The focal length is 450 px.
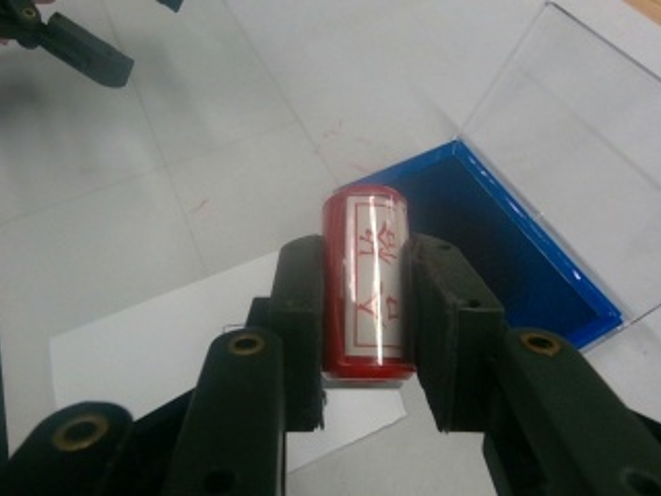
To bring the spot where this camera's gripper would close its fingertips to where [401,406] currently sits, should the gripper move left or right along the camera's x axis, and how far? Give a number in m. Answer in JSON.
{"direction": "right", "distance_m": 0.025}

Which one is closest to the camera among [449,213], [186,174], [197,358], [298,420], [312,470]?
[298,420]

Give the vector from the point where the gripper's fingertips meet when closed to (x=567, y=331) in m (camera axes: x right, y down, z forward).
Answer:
(0.102, 0.032, 0.095)

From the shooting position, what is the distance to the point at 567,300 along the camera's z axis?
0.215 meters

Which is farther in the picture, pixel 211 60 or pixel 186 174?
pixel 211 60

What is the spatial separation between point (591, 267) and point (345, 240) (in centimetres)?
20.1

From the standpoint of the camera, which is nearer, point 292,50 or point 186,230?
point 186,230

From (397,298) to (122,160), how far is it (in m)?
0.249

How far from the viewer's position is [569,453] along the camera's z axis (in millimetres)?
50

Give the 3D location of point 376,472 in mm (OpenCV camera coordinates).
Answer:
(20, 96, 192)

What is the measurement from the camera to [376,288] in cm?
9.2

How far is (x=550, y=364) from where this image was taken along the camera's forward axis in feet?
0.214

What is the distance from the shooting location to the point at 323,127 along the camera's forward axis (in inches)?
11.70

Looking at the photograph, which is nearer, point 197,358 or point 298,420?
point 298,420

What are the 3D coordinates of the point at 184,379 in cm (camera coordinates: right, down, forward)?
(-6.9, 6.2, 21.1)

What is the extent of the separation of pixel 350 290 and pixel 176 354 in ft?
0.506

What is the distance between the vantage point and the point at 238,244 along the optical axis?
0.251m

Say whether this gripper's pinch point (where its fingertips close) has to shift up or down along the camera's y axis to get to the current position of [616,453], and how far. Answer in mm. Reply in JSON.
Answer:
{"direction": "down", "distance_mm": 16}

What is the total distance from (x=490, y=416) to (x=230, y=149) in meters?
0.248

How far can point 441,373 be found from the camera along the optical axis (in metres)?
0.078

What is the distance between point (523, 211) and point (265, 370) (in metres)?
0.213

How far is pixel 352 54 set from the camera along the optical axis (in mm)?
335

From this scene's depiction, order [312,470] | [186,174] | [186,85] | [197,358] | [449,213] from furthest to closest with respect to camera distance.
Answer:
[186,85] → [186,174] → [449,213] → [197,358] → [312,470]

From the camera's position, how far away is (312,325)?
76 mm

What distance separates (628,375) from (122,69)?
292mm

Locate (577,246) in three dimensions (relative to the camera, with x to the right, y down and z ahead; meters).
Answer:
(0.137, -0.001, 0.249)

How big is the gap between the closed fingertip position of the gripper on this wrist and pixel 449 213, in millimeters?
145
